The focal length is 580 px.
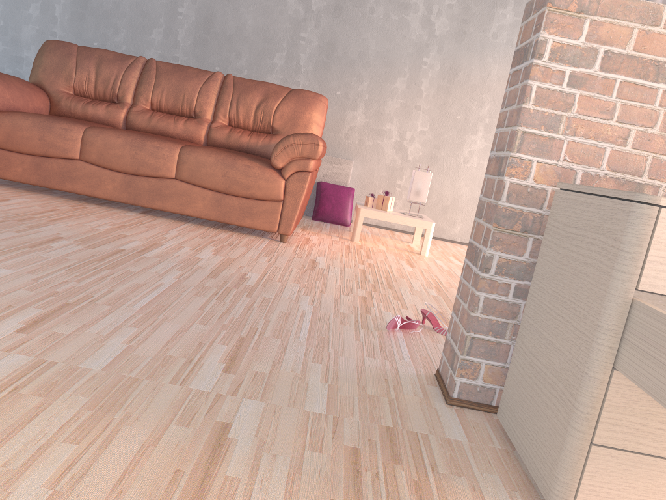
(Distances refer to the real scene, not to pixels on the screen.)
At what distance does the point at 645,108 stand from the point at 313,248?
7.35 feet

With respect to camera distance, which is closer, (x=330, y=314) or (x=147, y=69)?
(x=330, y=314)

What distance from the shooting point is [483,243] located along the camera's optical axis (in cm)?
148

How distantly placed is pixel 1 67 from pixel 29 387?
15.6ft

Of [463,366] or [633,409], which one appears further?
[463,366]

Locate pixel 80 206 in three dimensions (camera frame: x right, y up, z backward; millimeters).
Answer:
(-1424, 244, -3260)

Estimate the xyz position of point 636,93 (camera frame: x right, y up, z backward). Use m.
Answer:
(0.72, 0.37, -1.37)

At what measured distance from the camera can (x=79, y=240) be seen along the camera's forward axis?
2.47m

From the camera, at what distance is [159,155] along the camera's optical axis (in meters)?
3.30

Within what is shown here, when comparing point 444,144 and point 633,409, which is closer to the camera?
point 633,409

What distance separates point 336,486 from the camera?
103cm

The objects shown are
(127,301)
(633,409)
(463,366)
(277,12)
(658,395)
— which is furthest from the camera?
(277,12)

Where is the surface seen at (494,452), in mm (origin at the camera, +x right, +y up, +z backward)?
(360, -451, -1284)

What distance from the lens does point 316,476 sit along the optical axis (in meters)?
1.05

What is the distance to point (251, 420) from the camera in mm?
1212

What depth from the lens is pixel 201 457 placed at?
1.04 meters

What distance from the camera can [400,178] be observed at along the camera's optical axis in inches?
198

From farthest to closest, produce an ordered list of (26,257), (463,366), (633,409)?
(26,257) > (463,366) > (633,409)

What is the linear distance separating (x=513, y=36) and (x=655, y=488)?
14.7 feet

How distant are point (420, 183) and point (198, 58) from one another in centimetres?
226

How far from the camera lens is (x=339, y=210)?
4727 millimetres

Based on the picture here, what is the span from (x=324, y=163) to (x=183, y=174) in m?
1.75

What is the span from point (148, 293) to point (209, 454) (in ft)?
3.21
